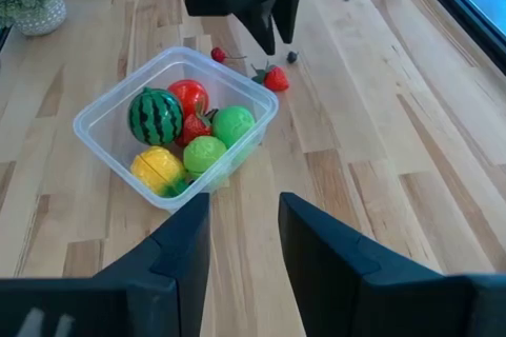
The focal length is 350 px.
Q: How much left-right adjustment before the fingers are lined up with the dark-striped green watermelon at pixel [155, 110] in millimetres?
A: left: 79
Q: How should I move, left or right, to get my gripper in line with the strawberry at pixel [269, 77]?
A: right
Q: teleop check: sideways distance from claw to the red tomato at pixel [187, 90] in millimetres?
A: left: 46
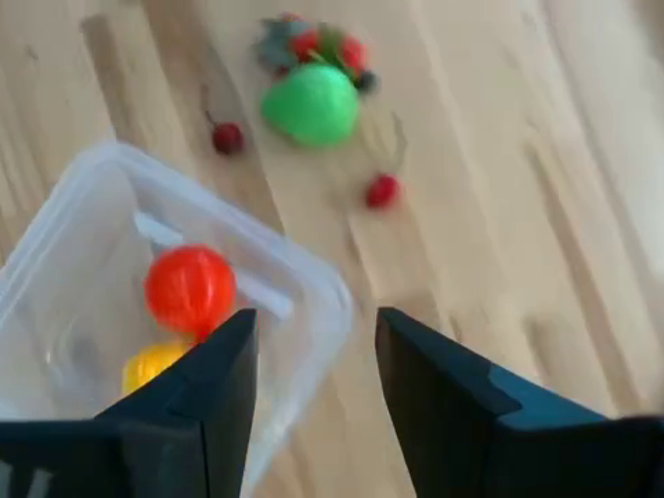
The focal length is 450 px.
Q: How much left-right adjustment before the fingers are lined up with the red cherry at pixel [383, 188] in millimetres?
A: right: 59
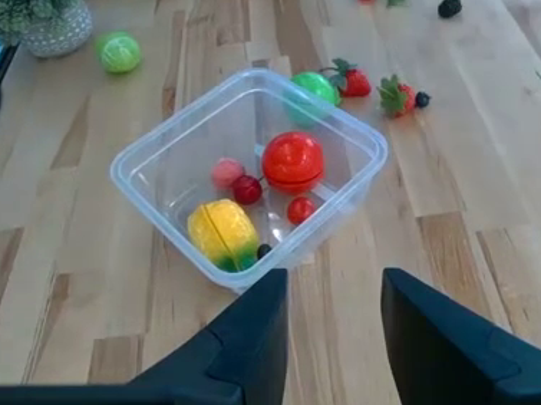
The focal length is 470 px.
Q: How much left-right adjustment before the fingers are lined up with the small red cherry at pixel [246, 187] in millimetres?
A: left: 53
